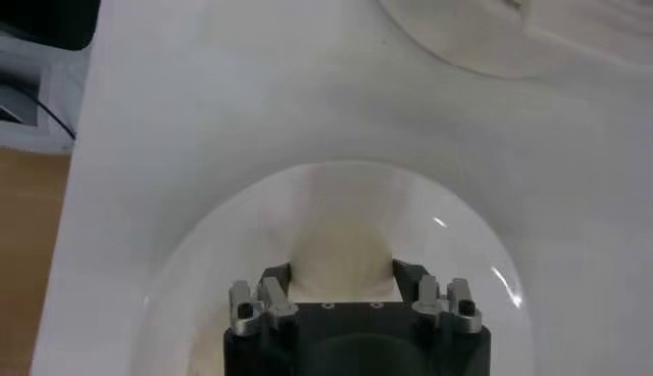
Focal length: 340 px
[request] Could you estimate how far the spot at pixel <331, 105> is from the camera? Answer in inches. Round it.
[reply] 11in.
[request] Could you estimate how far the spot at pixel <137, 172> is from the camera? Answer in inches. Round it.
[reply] 10in.
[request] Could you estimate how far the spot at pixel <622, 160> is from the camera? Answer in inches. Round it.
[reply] 13in.
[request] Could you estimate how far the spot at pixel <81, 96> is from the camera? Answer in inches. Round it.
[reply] 28in.
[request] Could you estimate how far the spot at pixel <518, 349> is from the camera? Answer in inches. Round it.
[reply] 11in.
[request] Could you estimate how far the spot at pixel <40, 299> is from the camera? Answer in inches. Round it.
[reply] 38in.
